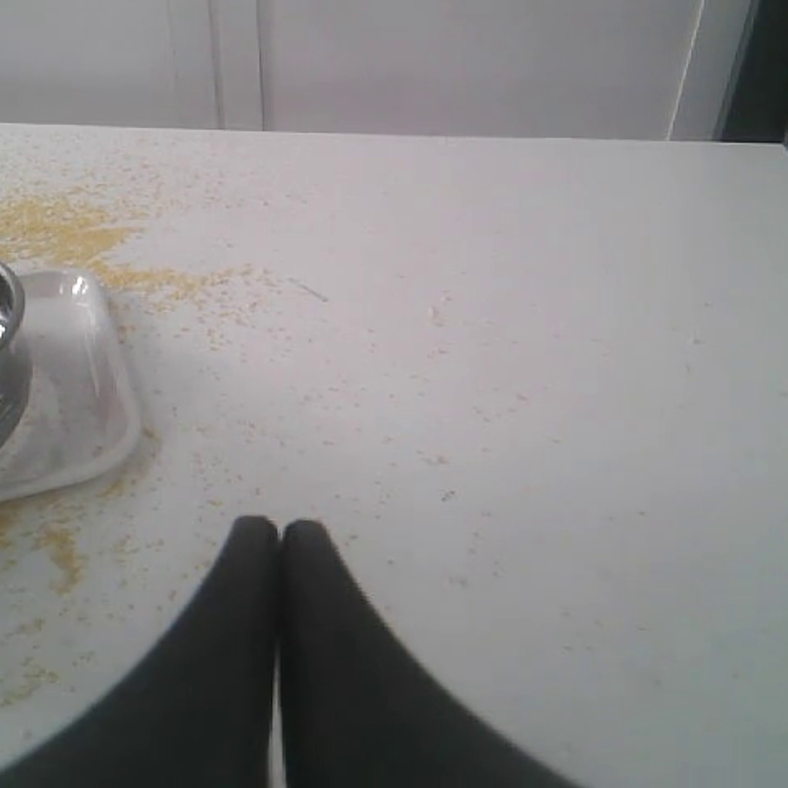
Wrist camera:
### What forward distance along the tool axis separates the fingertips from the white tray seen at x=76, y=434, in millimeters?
About 253 millimeters along the axis.

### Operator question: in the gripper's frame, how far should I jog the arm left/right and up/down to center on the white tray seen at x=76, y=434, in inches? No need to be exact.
You'd move 4 inches left and 4 inches down.

